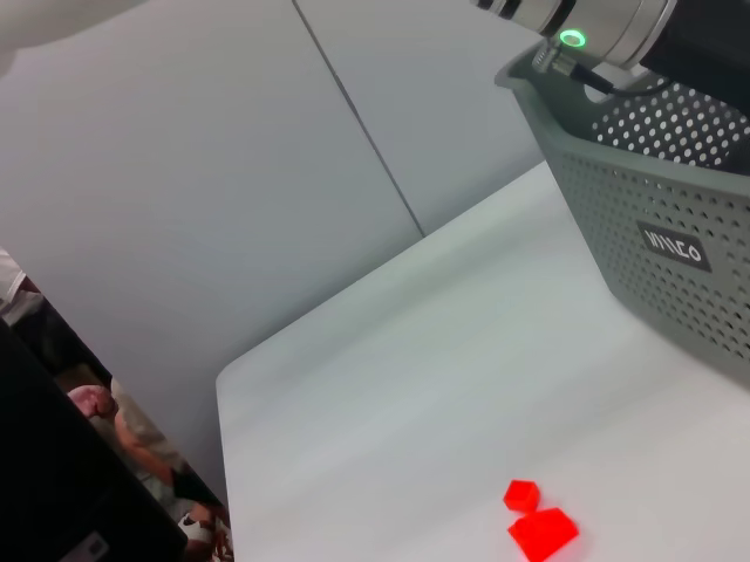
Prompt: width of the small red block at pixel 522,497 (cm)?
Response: 1.9 centimetres

